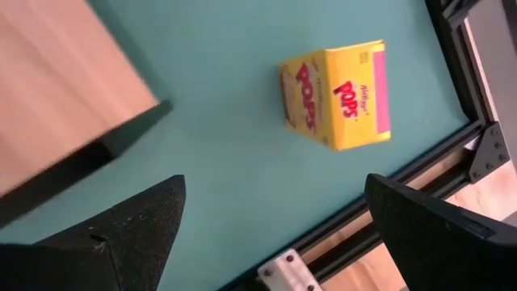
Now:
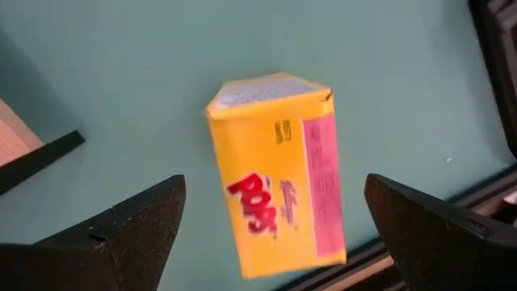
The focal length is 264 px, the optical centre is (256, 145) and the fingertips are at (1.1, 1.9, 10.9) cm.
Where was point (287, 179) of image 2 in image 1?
[364, 84]
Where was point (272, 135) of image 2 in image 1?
[358, 60]
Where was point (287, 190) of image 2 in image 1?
[364, 90]
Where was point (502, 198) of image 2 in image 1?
[462, 146]
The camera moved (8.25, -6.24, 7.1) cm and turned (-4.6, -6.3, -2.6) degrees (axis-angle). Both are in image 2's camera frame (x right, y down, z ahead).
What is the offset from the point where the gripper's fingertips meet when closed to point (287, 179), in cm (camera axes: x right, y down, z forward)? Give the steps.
Match in image 1: (364, 84)
Lens distortion: small
Corrected for the turn = (364, 84) rotated by (4.6, 6.3, 2.6) degrees = (406, 63)
Disparity in x = 406 − 287 = 119 px
Pixels from centre = 406 − 256 = 150 px
Depth = (focal length × move right − pixels from centre × move ahead) / disparity = (264 × 8.25 − 150 × 7.1) / 119 = (2178 − 1065) / 119 = 1113 / 119 = 9.4 cm
Right of the camera = (x − centre x) × depth / focal length = (287 − 256) × 9.4 / 264 = 1.1 cm
Down from the camera = (y − centre y) × depth / focal length = (179 − 145) × 9.4 / 264 = 1.2 cm
Offset = (right, down, depth) − fingertips = (1.1, 1.2, 9.4) − (1.1, 1.9, 10.9) = (0.0, -0.7, -1.5) cm
Between the fingers? maybe
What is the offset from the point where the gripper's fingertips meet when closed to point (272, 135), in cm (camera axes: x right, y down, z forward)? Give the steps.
Match in image 1: (358, 60)
Lens distortion: small
Corrected for the turn = (358, 60) rotated by (4.6, 6.3, 2.6) degrees = (401, 37)
Disparity in x = 401 − 272 = 129 px
Pixels from centre = 401 − 256 = 145 px
Depth = (focal length × move right − pixels from centre × move ahead) / disparity = (264 × 8.25 − 145 × 7.1) / 129 = (2178 − 1029.5) / 129 = 1148.5 / 129 = 8.9 cm
Right of the camera = (x − centre x) × depth / focal length = (272 − 256) × 8.9 / 264 = 0.5 cm
Down from the camera = (y − centre y) × depth / focal length = (135 − 145) × 8.9 / 264 = -0.3 cm
Offset = (right, down, depth) − fingertips = (0.5, -0.3, 8.9) − (1.1, 1.9, 10.9) = (-0.6, -2.2, -2.0) cm
Between the fingers? no
